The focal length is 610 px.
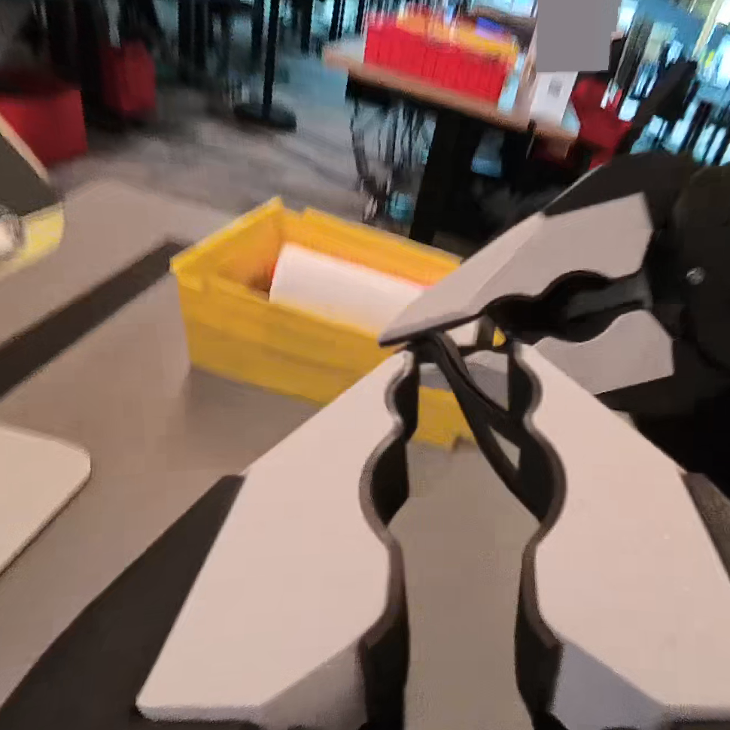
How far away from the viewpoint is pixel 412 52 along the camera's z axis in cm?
176.1

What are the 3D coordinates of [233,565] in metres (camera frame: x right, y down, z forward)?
(-0.016, 0.026, 0.081)

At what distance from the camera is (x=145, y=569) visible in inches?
3.24

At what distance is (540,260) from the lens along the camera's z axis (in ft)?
0.607

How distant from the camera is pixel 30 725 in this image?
0.065 metres

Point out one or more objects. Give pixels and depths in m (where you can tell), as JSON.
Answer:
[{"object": "white roll", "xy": [338, 281], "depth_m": 0.552}, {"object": "cable", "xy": [474, 405]}, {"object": "grey table", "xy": [119, 399], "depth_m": 0.562}]

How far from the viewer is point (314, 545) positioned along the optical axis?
0.269 feet

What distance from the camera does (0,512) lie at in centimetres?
44.1

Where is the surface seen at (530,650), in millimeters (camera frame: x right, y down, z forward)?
(20, 34, 67)

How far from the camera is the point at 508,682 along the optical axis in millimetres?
376

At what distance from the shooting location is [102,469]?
1.615ft
